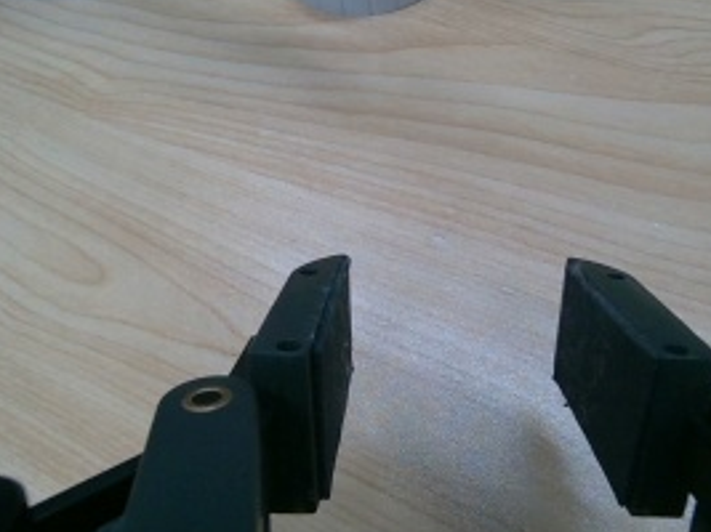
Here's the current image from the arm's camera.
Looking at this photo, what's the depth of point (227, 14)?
The camera is separated from point (227, 14) by 8.8 inches.
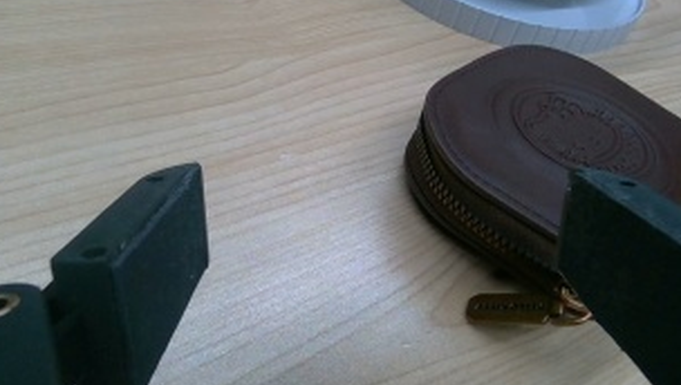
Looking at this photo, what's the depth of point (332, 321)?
The camera is separated from point (332, 321) by 5.5 inches.
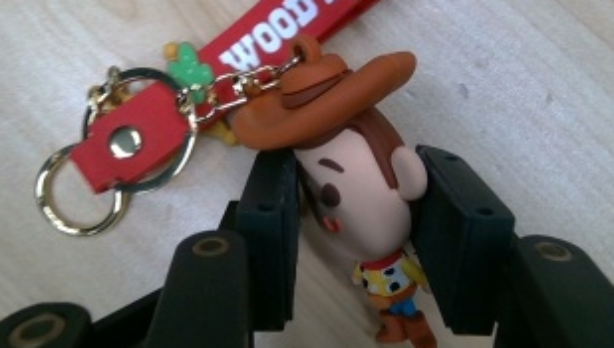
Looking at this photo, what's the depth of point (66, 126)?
The camera is separated from point (66, 126) by 4.5 inches.
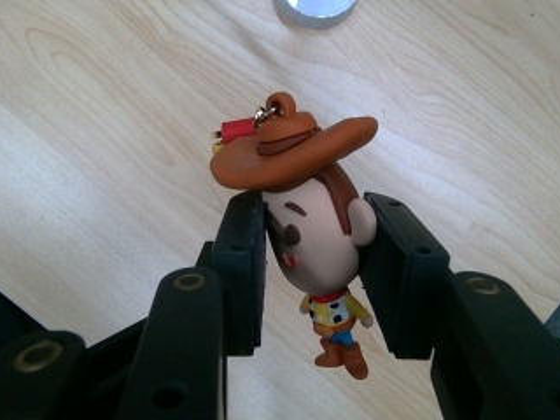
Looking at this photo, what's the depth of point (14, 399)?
The camera is separated from point (14, 399) by 1.9 inches.
